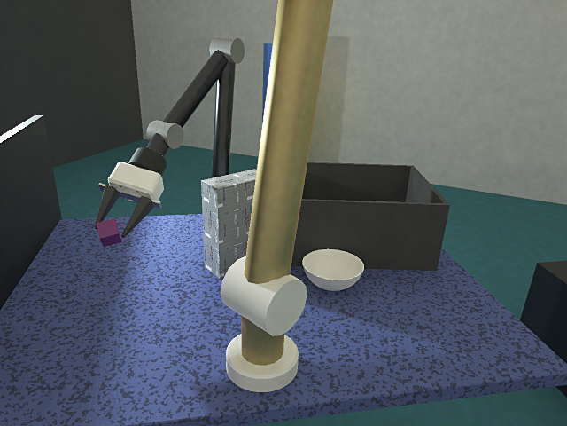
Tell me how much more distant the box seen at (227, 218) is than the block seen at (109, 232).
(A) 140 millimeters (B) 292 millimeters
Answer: (A) 140 millimeters
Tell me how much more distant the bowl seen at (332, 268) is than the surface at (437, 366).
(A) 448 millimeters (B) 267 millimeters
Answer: (B) 267 millimeters
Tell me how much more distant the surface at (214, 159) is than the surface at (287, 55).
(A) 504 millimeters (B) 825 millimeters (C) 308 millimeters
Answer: (A) 504 millimeters
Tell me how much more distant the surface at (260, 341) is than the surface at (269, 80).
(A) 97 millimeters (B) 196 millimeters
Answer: (A) 97 millimeters
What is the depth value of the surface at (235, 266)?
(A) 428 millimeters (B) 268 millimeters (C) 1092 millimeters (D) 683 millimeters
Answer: (D) 683 millimeters
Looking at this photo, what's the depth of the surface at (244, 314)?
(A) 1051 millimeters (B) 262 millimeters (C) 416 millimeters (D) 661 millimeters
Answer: (D) 661 millimeters
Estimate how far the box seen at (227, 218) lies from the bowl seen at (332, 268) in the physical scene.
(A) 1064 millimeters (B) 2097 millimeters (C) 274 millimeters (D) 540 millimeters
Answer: (C) 274 millimeters
